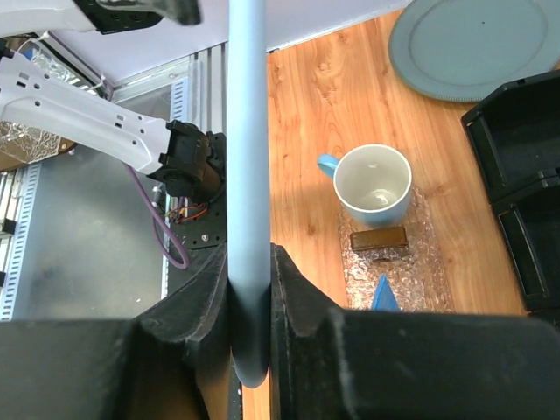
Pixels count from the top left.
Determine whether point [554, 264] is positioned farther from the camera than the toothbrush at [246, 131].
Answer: yes
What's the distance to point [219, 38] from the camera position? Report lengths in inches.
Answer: Looks like 28.1in.
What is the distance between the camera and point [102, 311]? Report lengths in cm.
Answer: Roughly 60.0cm.
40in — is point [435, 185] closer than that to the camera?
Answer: yes
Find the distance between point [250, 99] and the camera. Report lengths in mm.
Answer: That's 106mm.
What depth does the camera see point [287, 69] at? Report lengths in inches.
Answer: 25.7in from the camera.
